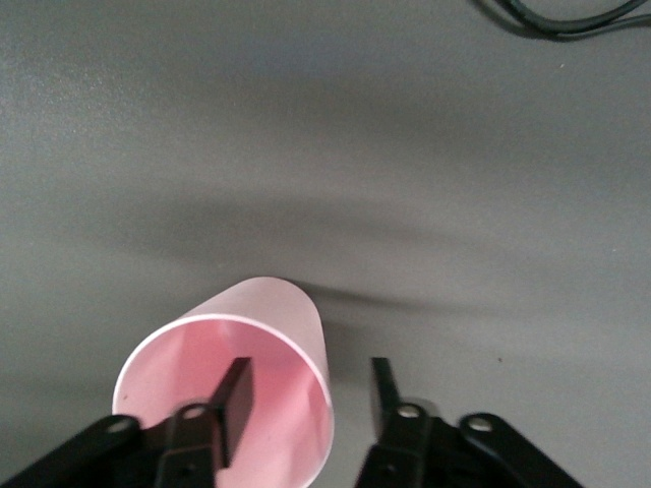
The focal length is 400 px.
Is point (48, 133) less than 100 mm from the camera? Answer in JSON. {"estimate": false}
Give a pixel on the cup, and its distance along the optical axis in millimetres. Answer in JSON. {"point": [276, 316], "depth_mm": 137}
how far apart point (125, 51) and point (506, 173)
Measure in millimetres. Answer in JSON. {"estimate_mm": 195}
